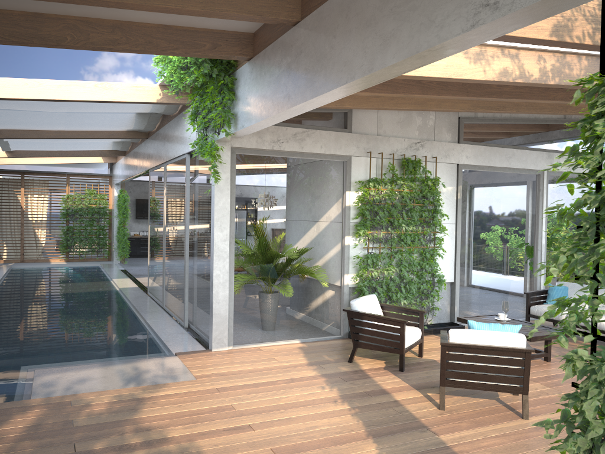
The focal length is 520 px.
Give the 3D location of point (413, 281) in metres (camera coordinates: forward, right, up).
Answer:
(7.91, 1.67, -0.82)

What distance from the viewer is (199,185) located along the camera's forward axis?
7781mm

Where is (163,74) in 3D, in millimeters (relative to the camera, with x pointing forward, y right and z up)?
(6939, -1843, 2015)

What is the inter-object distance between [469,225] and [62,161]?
13575 millimetres

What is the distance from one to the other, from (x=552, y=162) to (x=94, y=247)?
15120mm

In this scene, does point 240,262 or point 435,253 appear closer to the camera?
point 240,262

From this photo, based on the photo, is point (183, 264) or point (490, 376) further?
point (183, 264)

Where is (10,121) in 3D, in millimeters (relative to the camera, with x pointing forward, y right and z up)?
(9447, -5257, 1901)

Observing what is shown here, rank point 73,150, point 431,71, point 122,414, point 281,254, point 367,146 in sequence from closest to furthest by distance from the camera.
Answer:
point 122,414
point 431,71
point 281,254
point 367,146
point 73,150

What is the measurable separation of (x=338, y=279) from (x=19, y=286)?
903 centimetres

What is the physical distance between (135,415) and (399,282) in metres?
4.39

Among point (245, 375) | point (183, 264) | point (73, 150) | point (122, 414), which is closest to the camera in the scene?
point (122, 414)

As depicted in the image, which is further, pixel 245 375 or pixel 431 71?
pixel 245 375

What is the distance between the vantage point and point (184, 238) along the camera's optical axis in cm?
833

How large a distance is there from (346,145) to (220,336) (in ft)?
10.4

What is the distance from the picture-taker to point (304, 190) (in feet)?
24.0

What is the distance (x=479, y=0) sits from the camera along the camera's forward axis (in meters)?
2.52

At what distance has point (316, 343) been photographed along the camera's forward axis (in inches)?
286

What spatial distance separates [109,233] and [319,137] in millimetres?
13765

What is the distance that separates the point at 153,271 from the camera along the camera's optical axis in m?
10.9

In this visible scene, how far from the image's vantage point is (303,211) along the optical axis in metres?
7.33

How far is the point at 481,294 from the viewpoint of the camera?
8.77 metres

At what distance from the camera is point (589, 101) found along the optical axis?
2105 mm
